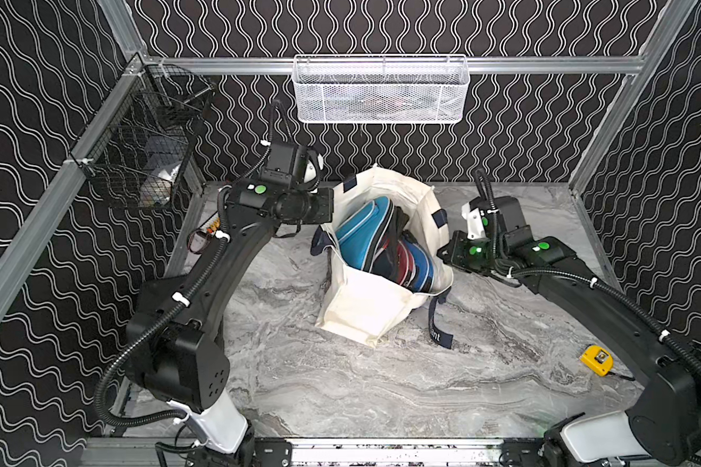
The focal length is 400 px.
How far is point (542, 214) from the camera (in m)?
1.161
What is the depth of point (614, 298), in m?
0.503
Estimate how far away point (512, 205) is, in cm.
63.4
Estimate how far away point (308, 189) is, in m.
0.698
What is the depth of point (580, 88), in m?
1.019
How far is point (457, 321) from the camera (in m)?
0.946
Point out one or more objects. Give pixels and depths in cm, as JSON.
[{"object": "white wire mesh basket", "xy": [381, 87], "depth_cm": 129.6}]
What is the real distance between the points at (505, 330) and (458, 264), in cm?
30.8
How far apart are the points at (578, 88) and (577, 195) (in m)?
0.387
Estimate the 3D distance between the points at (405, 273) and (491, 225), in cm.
25.3
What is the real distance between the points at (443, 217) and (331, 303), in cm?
30.0
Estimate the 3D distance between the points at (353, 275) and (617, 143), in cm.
84.7
